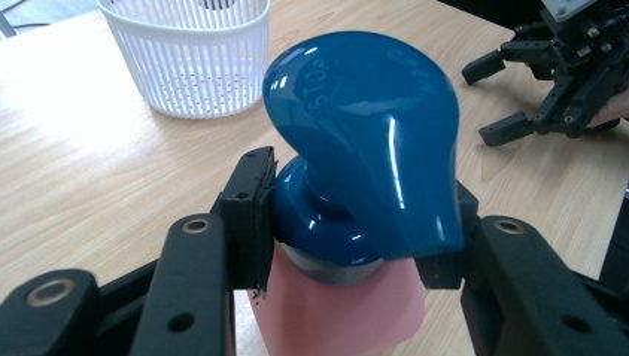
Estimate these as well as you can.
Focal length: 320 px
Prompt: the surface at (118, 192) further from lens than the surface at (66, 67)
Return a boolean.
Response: false

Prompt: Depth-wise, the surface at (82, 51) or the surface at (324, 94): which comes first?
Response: the surface at (324, 94)

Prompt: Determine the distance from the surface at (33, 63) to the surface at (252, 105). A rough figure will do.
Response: 25 cm

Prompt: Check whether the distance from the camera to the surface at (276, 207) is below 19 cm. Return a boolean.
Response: true

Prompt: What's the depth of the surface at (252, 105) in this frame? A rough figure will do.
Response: 31 cm

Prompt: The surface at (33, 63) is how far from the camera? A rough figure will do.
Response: 35 cm

